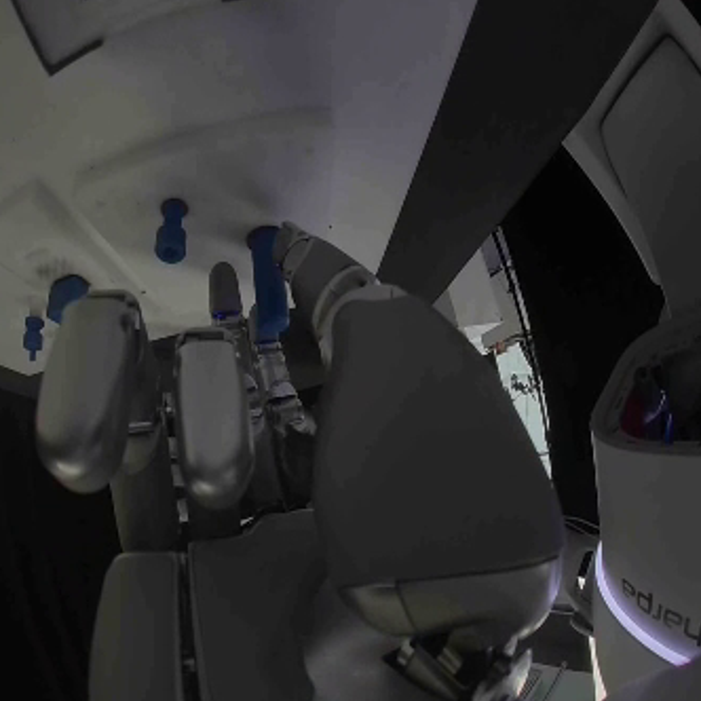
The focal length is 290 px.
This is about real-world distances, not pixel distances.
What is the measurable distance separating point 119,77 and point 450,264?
27.3 cm

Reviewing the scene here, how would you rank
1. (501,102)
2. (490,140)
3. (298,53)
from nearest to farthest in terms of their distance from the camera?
(298,53) < (501,102) < (490,140)

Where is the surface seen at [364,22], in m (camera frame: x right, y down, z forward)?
(0.006, -0.085, 0.068)

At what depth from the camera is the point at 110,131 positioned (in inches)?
2.64

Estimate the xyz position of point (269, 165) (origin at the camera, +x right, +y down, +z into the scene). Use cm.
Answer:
(-3.3, -6.2, 10.5)

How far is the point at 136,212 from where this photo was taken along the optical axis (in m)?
0.10

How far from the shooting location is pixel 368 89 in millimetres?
92

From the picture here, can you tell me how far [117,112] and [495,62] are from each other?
0.488ft

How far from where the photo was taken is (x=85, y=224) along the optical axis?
0.297 ft

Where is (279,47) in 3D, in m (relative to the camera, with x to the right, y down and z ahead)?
(-0.021, -0.077, 0.068)

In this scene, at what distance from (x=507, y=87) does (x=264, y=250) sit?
0.14 meters

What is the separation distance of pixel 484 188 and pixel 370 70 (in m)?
0.12

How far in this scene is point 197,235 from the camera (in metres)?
0.13

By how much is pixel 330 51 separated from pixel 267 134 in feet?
0.11

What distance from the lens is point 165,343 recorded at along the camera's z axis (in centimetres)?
23.3

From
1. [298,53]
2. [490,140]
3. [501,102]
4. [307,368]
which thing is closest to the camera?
[298,53]

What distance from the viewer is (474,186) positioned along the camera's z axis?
166mm

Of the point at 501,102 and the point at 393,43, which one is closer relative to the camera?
the point at 393,43

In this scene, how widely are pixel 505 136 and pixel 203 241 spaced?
173 millimetres

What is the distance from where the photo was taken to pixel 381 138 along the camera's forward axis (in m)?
0.12

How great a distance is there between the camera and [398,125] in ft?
0.36

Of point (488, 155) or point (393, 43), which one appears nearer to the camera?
point (393, 43)
